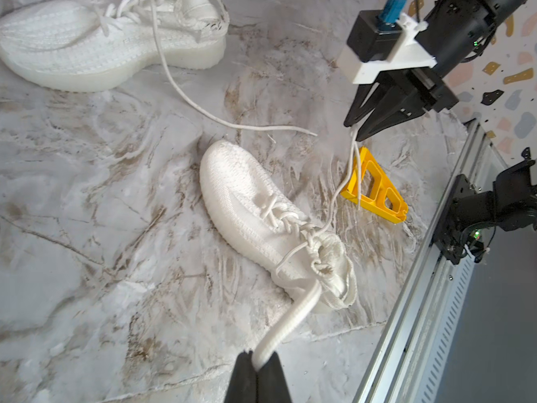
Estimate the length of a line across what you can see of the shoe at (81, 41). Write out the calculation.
True size ≈ 22.6 cm
Edge pixels: (2, 59), (226, 10)
Size in the image = √((226 - 2)² + (59 - 10)²) = 229 px
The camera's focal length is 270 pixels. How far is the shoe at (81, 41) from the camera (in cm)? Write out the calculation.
Depth = focal length × true size / size in the image = 270 × 22.6 / 229 = 26.6 cm
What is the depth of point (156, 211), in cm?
29.6
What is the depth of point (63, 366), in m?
0.233
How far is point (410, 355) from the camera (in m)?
0.413
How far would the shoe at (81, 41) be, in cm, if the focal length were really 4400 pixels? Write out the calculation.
Depth = focal length × true size / size in the image = 4400 × 22.6 / 229 = 434.2 cm
